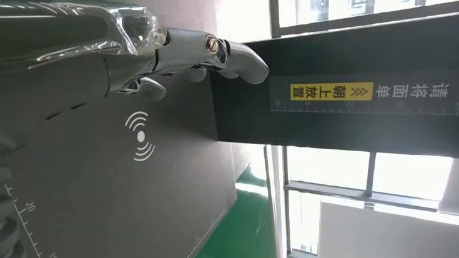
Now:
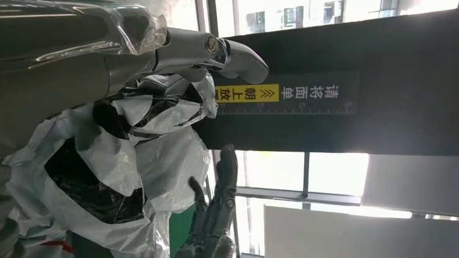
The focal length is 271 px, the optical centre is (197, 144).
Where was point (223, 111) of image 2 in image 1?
[308, 109]
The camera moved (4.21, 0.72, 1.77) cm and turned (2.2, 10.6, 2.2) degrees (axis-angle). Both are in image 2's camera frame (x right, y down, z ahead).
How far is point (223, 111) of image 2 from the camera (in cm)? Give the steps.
Same point in image 1: (308, 109)
Lens distortion: small
With the camera's turn undone = (308, 109) rotated by (-2.2, -10.6, -2.2) degrees = (252, 118)
Parallax in x = 252 − 223 = 29 px
Pixels from centre = 252 − 197 = 55 px
Depth = (focal length × move right − pixels from centre × move ahead) / parallax = (271 × 4.21 − 55 × 1.77) / 29 = (1140.91 − 97.35) / 29 = 1043.56 / 29 = 36.0 cm
